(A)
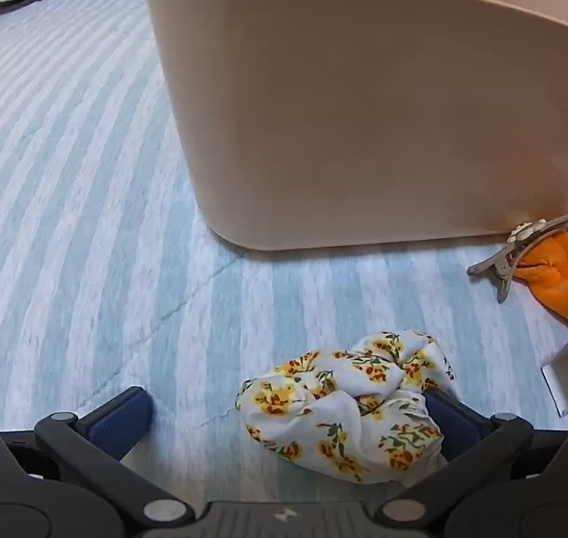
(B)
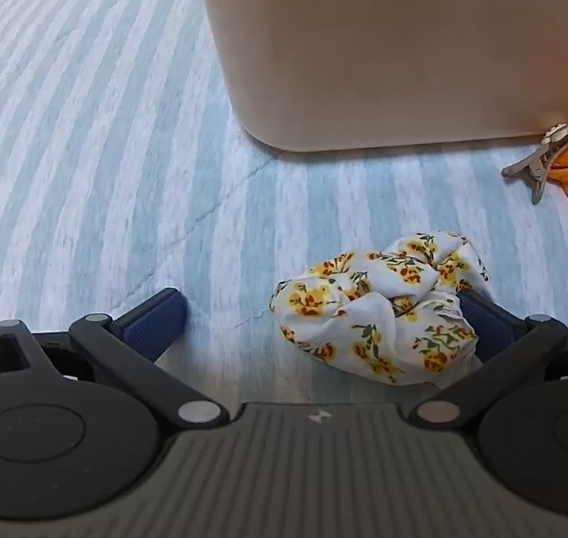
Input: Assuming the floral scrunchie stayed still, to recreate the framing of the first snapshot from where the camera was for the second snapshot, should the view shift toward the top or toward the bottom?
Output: Toward the top.
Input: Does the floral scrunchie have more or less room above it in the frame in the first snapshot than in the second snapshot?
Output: More.
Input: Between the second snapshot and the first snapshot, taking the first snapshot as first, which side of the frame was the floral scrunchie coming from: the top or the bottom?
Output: The bottom.
